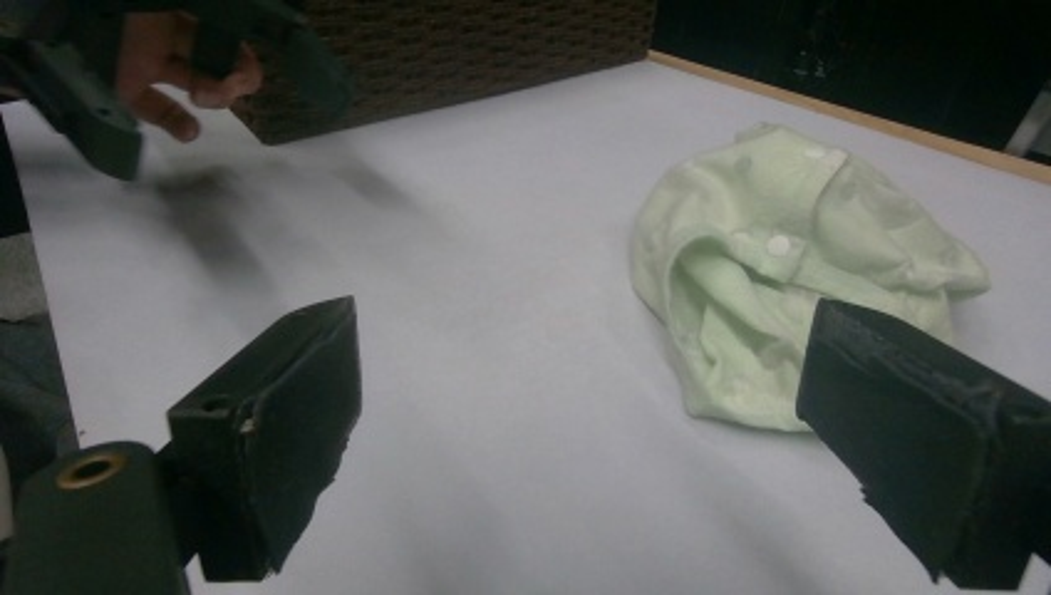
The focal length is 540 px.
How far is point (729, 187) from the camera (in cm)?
23.6
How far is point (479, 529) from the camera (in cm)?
15.8
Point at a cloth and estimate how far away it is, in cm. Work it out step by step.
Location: (774, 226)
Endpoints: (673, 338), (909, 196)
Size in pixels = √((909 − 673)² + (338 − 196)²) = 275 px
True size ≈ 11.3 cm
Depth = focal length × true size ÷ size in pixels = 540 × 11.3 ÷ 275 = 22.2 cm
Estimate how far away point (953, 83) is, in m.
1.370
